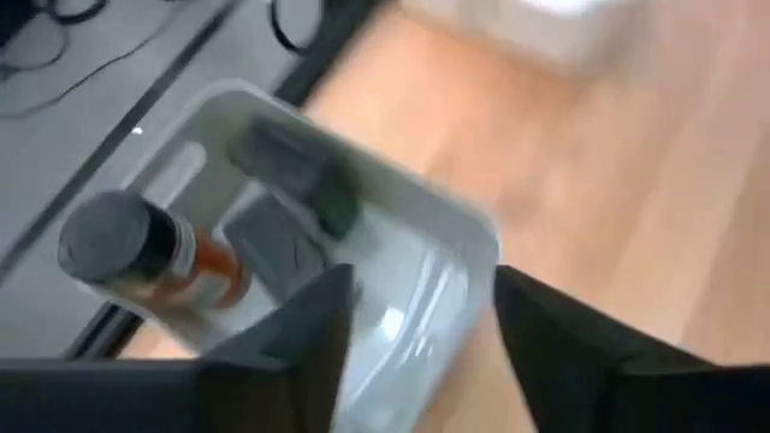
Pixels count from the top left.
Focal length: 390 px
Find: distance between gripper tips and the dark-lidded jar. roughly 0.133 metres
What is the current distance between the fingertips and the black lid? Something like 0.148 metres.
